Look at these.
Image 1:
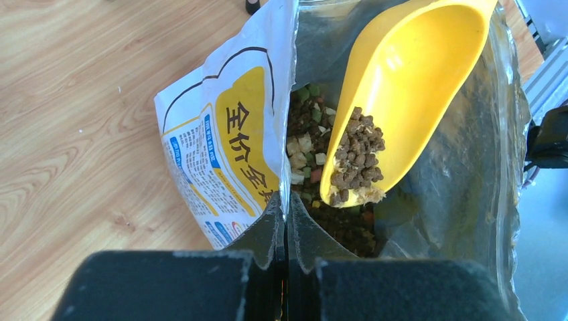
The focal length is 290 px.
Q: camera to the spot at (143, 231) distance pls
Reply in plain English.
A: Close to 35.0 cm.
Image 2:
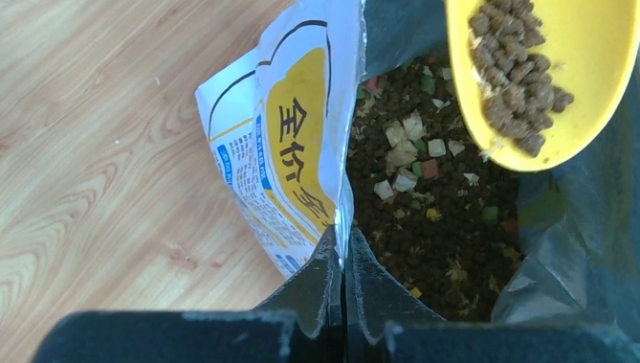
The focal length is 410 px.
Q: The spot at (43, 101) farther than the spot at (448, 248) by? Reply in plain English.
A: 5.7 cm, approximately.
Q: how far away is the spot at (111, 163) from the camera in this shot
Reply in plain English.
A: About 37.4 cm.
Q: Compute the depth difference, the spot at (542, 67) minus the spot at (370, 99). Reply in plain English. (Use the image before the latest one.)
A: The spot at (542, 67) is farther by 44.4 cm.
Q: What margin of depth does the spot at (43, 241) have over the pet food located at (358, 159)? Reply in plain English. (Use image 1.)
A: My estimate is 15.9 cm.
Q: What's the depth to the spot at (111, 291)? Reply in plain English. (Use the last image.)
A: Estimated at 37.8 cm.
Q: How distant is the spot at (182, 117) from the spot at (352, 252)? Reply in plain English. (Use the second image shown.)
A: Straight line: 30.5 cm.
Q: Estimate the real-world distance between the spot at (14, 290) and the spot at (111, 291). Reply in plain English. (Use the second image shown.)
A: Approximately 7.7 cm.
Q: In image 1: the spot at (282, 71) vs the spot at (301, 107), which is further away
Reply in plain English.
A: The spot at (301, 107) is the farther one.
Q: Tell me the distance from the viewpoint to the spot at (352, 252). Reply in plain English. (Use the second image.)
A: I'd estimate 11.6 cm.
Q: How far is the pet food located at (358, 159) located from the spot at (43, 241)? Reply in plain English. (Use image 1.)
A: About 36.0 cm apart.
